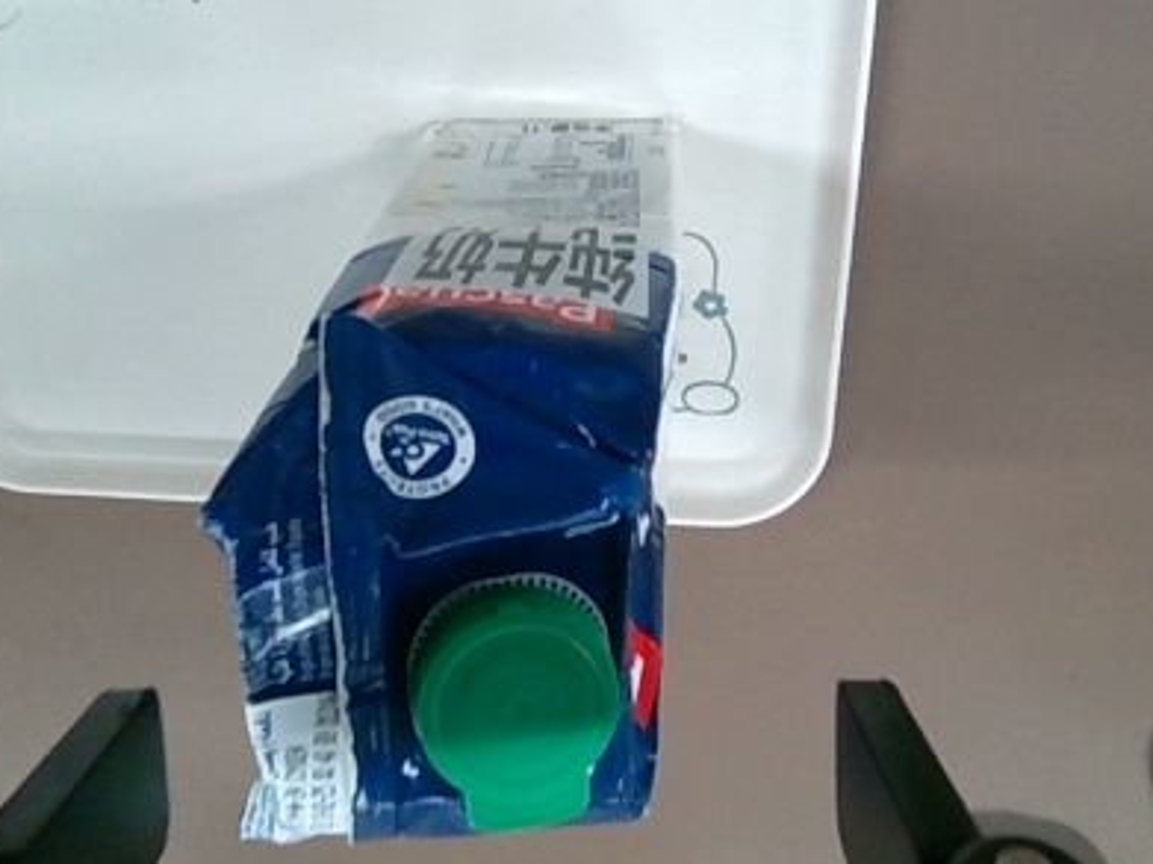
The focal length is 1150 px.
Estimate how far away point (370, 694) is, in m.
0.166
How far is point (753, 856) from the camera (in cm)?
45.0
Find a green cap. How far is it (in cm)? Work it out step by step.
Pixel: (514, 667)
Edge pixels: (413, 720), (621, 690)
Size in pixels = √((621 - 413)² + (720 - 690)²) = 210 px
True size ≈ 3.0 cm
Distance = focal length · true size / size in pixels = 1150 · 3.0 / 210 = 16.4 cm
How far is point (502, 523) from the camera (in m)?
0.167
